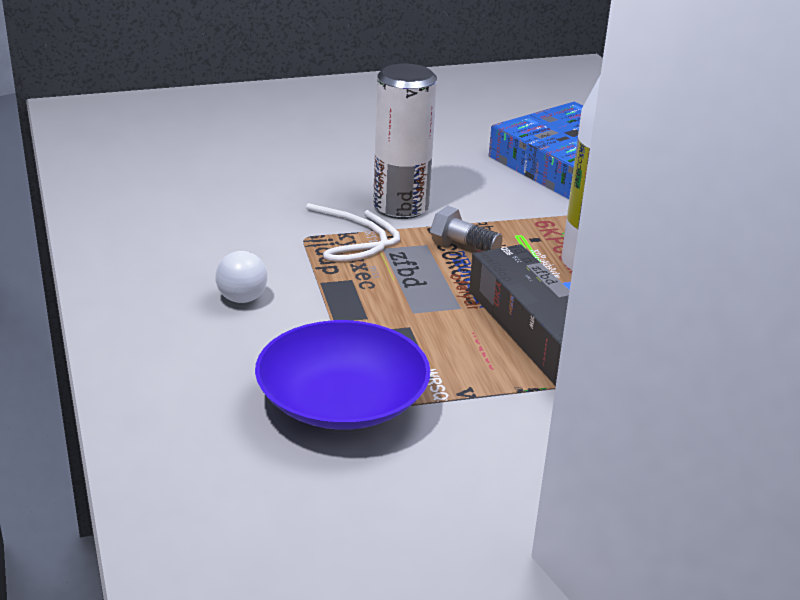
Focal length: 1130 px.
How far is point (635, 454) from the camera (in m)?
0.566
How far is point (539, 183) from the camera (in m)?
1.122
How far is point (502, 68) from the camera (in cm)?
139.8
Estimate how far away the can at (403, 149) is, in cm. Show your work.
True size ≈ 13.9 cm
Edge pixels: (401, 218), (407, 64)
Apparent size = √((407 - 401)² + (218 - 64)²) = 154 px
Distance = focal length × true size / apparent size = 1130 × 13.9 / 154 = 102.0 cm
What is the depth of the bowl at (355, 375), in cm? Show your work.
True size ≈ 12.2 cm
Edge pixels: (255, 375), (429, 375)
Apparent size = 429 - 255 = 174 px
Distance = focal length × true size / apparent size = 1130 × 12.2 / 174 = 79.2 cm
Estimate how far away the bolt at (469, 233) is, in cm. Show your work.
True size ≈ 6.4 cm
Edge pixels: (433, 222), (501, 244)
Apparent size = √((501 - 433)² + (244 - 222)²) = 71 px
Distance = focal length × true size / apparent size = 1130 × 6.4 / 71 = 101.9 cm
